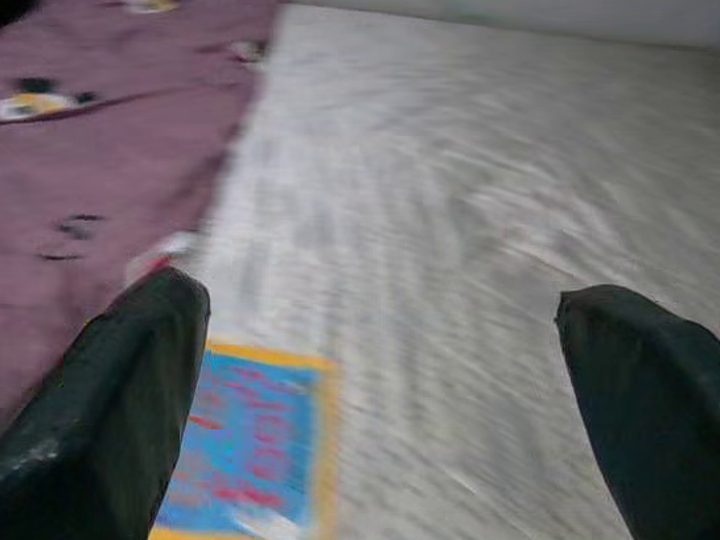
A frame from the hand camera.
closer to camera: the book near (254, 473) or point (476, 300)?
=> The book near (254, 473).
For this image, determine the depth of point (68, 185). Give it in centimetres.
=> 55.0 cm.
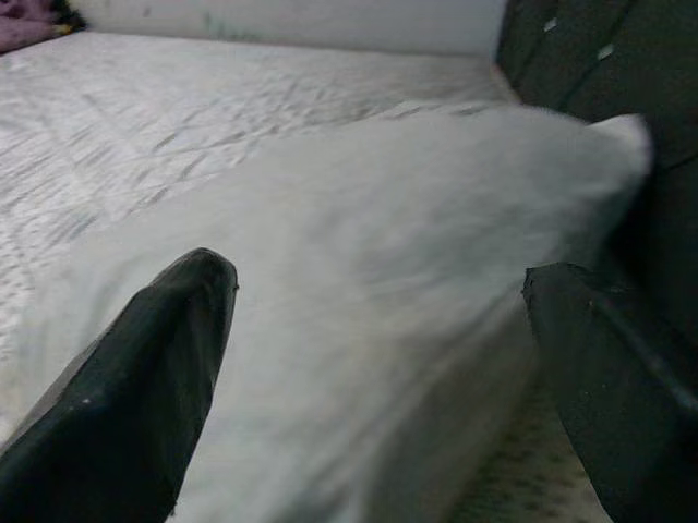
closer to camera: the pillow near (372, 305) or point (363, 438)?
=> Point (363, 438).
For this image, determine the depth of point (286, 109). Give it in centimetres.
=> 90.1 cm.
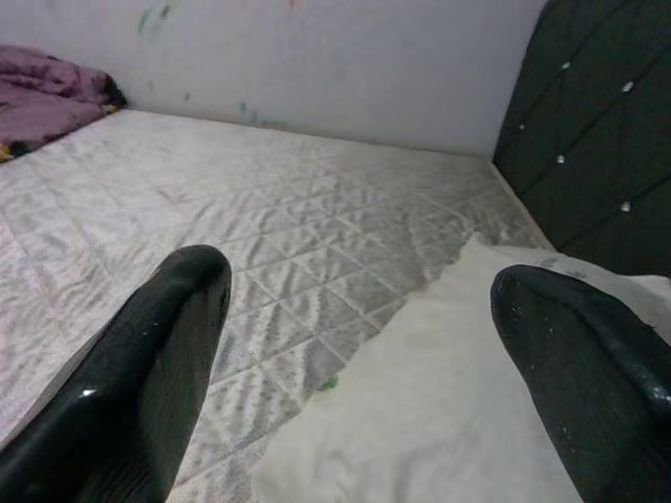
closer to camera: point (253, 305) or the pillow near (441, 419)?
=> The pillow near (441, 419).
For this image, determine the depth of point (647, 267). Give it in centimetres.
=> 68.2 cm.
